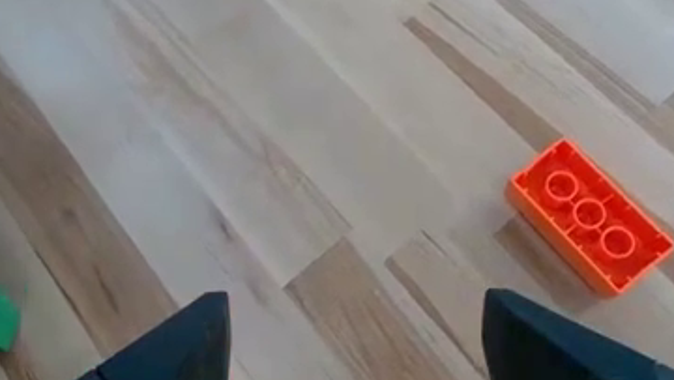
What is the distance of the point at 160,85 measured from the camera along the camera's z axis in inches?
12.97

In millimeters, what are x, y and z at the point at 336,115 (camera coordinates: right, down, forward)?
(-1, -38, 314)

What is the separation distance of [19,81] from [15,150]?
0.04 m

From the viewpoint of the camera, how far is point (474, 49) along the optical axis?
31.8 centimetres

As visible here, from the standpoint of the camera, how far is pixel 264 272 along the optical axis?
291 millimetres

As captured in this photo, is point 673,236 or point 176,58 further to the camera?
point 176,58

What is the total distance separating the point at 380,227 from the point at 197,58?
13.8 cm

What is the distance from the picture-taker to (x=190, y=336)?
0.09 m

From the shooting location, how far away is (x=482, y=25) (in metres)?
0.32

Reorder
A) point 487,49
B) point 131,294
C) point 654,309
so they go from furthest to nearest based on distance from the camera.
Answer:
point 487,49
point 131,294
point 654,309

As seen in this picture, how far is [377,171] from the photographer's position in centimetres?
30.3

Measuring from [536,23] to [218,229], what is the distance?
0.19 m

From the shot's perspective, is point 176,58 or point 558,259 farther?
point 176,58

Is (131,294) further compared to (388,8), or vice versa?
(388,8)

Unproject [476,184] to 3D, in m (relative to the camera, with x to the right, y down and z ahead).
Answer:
(0.066, -0.002, 0.296)

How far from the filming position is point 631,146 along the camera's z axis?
0.967ft

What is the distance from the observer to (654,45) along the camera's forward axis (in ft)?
1.02

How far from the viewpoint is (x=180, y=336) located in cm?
8.5

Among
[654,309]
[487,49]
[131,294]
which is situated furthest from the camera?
[487,49]

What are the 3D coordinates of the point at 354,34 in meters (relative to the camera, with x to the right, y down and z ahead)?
(0.009, -0.082, 0.328)

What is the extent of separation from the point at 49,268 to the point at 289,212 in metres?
0.13

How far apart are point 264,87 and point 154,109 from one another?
0.201 feet

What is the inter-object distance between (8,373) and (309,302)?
153 millimetres
